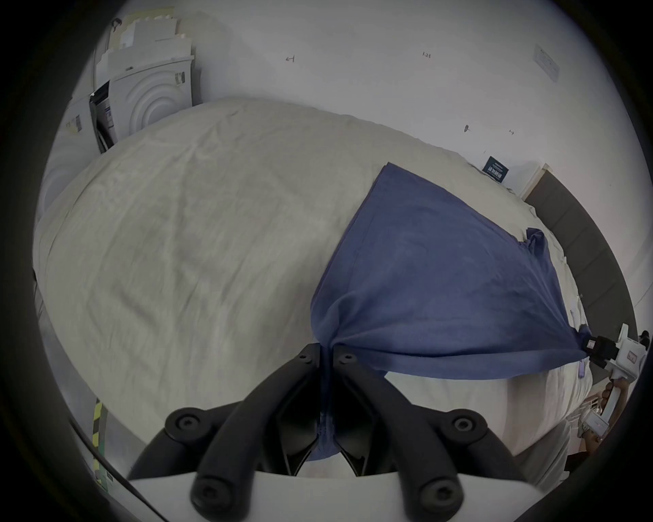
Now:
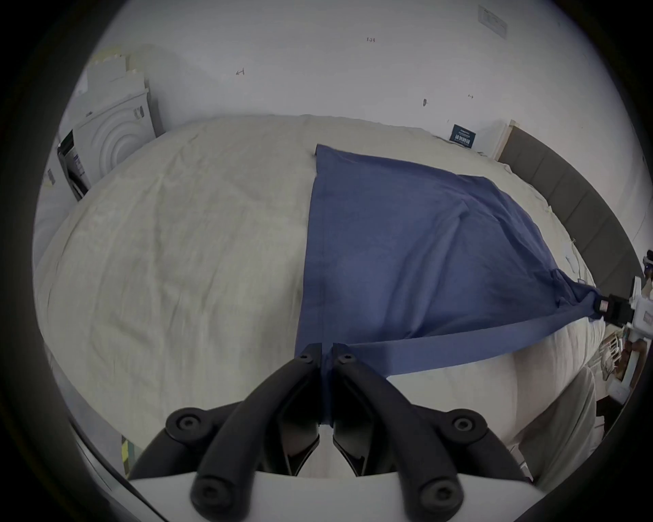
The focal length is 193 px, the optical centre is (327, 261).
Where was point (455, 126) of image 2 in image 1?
[490, 158]
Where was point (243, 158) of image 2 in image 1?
[283, 147]
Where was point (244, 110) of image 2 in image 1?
[286, 97]
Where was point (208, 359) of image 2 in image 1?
[221, 356]
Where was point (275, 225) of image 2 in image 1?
[311, 226]
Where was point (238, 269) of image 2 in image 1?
[267, 265]
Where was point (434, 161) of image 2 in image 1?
[467, 191]
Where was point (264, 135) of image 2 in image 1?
[306, 127]
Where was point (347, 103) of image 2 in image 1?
[390, 113]
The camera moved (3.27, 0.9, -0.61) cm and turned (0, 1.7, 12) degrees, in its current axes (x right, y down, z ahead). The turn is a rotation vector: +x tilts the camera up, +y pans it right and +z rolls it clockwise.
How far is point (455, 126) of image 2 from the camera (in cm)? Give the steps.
Same point in image 1: (490, 158)
Lens distortion: too large to triangulate
Depth by eye ≈ 77.5 cm
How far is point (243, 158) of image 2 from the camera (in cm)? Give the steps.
Same point in image 1: (283, 147)
Lens distortion: too large to triangulate
Depth by eye ≈ 35.9 cm
